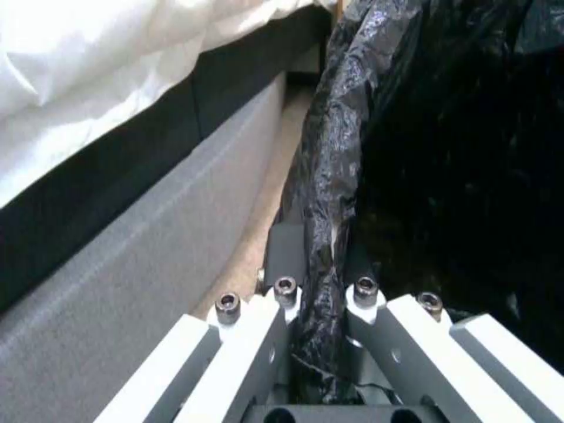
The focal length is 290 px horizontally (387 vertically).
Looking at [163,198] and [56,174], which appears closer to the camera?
[56,174]

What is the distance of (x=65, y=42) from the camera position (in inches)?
8.49

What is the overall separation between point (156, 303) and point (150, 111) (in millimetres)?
197

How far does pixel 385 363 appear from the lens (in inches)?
3.40

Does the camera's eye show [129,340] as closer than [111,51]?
No

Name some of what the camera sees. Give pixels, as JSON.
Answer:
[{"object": "crinkly black bag", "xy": [447, 147]}]

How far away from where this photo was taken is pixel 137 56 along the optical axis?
28.7 cm

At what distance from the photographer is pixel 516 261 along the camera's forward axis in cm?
19.4

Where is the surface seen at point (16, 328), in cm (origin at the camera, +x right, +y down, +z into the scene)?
(-23.6, 7.6, 25.2)

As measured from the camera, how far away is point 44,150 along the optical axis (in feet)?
0.761

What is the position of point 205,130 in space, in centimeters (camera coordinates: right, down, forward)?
(-13.6, -10.8, 49.9)

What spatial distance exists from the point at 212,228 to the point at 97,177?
0.699ft

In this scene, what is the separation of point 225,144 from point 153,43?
229mm

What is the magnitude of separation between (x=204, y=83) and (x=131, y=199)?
189 millimetres

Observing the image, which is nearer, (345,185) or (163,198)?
(345,185)

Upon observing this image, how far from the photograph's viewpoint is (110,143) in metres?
0.319

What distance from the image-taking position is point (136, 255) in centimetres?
35.7

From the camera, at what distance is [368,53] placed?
0.381 ft
